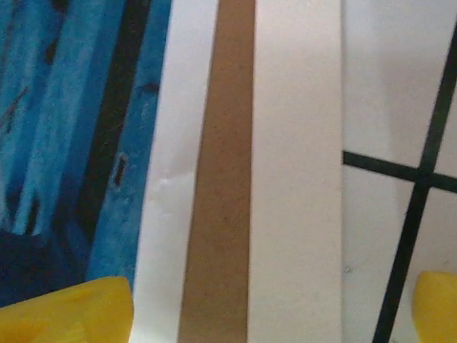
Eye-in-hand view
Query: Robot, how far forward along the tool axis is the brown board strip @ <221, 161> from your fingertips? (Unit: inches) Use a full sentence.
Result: Ignoring sideways offset, the brown board strip @ <221, 161> is ahead of the fingertips along the approach axis by 1.2 in.
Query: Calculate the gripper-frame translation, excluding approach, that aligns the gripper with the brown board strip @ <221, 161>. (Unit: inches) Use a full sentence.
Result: Aligning the claw with the brown board strip @ <221, 161> in the tool frame takes 0.6 in left and 0.8 in up.
